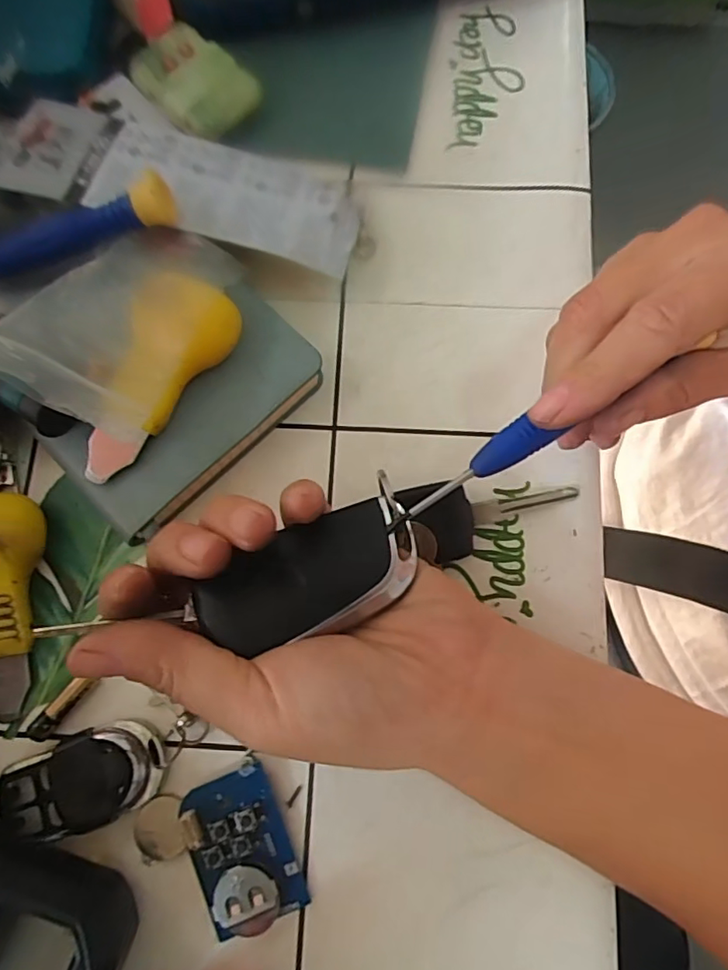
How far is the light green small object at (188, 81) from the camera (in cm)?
24.4
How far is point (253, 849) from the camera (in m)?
0.184
